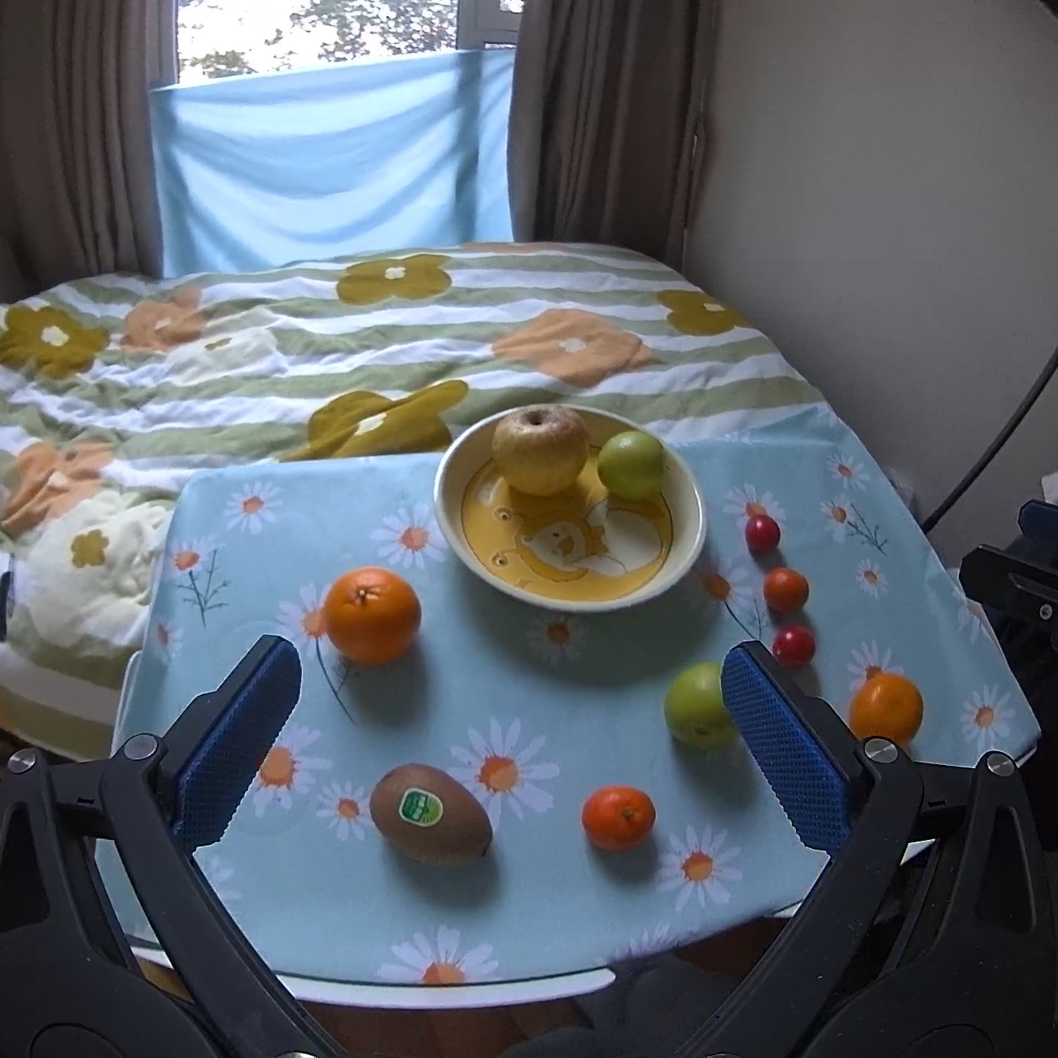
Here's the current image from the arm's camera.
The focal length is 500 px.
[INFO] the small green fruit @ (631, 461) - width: 5 cm
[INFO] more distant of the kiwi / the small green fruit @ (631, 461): the small green fruit
